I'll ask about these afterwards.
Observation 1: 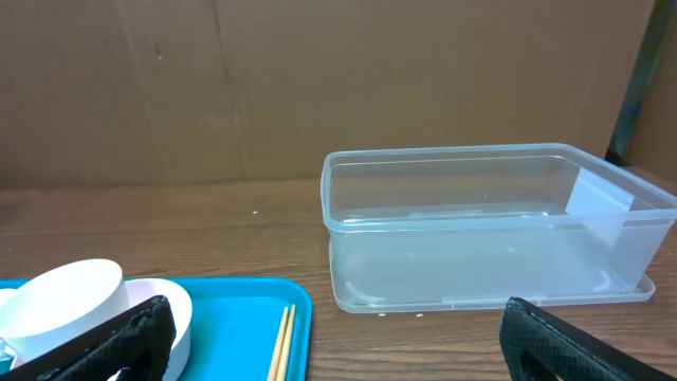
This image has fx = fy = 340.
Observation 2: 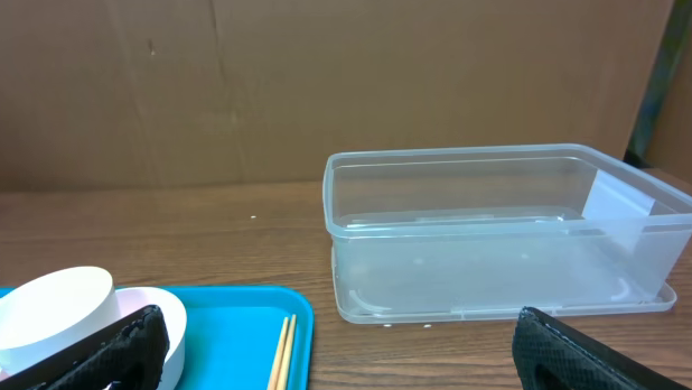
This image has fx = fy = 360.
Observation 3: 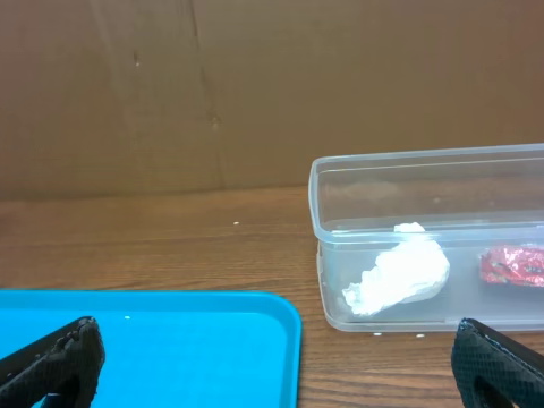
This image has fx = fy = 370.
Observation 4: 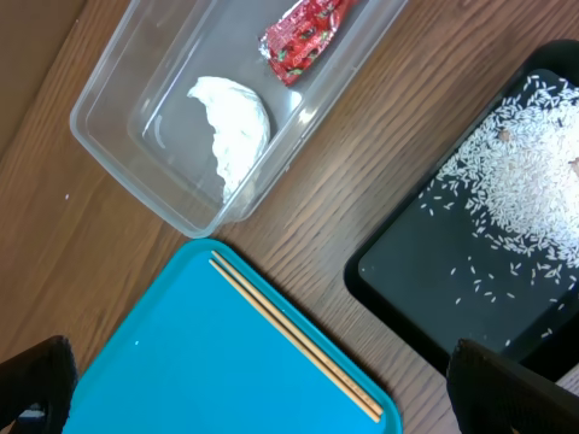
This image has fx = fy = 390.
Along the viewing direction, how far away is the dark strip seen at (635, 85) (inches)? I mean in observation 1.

22.9 inches

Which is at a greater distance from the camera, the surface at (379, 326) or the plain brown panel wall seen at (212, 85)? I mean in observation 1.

the plain brown panel wall seen at (212, 85)

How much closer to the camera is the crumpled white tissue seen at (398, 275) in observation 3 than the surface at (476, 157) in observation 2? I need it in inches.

5.6 inches

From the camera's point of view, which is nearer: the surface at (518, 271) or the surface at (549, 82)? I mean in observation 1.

the surface at (518, 271)

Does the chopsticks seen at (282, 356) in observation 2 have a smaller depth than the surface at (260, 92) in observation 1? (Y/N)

Y

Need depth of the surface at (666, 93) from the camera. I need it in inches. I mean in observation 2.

23.7 inches

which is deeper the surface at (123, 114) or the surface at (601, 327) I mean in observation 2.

the surface at (123, 114)

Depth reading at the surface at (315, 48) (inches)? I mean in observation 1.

21.2 inches

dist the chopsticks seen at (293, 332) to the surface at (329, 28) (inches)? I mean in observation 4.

12.1 inches

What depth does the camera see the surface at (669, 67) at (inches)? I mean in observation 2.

22.5 inches

